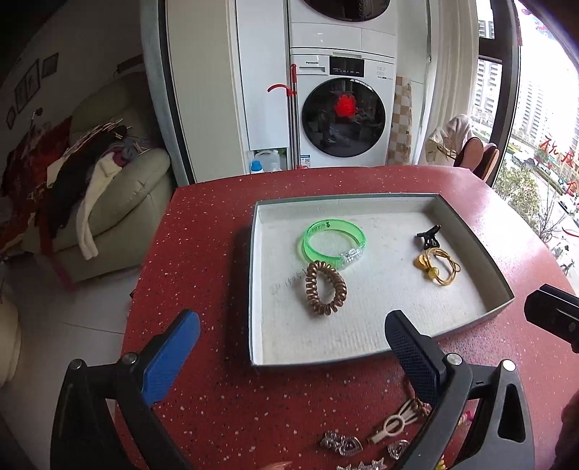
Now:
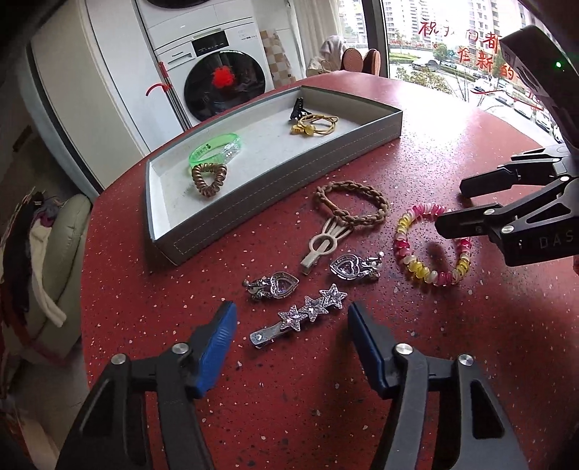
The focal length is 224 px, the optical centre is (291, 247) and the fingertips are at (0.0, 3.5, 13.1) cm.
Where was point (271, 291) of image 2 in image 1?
[339, 447]
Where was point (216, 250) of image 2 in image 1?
[304, 382]
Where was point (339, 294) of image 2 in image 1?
[382, 466]
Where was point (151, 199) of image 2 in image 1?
[253, 283]
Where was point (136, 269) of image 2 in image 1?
[209, 340]
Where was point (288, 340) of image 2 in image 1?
out of view
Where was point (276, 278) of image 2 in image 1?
[347, 439]
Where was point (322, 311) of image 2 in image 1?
out of view
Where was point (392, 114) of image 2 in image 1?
[508, 301]
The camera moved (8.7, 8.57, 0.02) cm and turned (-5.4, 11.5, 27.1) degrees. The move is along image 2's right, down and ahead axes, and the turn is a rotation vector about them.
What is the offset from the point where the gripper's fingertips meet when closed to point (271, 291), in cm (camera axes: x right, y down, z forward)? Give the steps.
Match in image 1: (339, 447)
Lens distortion: too large to triangulate
Depth ≈ 13.7 cm
Right of the camera = (x - centre x) × depth / focal length = (271 - 291) × 13.7 / 224 = -1.2 cm
Down from the camera = (y - centre y) × depth / focal length = (291 - 247) × 13.7 / 224 = 2.7 cm
Offset = (right, down, depth) - fingertips = (-1.2, 2.7, 13.7) - (0.0, 3.5, 13.1) = (-1.2, -0.8, 0.6) cm
Between the fingers? maybe
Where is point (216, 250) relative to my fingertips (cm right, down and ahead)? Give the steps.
Match in image 1: (304, 382)
Lens distortion: too large to triangulate
Depth ≈ 17.6 cm
Right of the camera ≈ -6.2 cm
Down from the camera ≈ 0.3 cm
Offset = (right, down, depth) - fingertips = (-6.2, 0.3, 17.6) - (0.0, 3.5, 13.1) = (-6.2, -3.2, 4.5) cm
Between the fingers? no
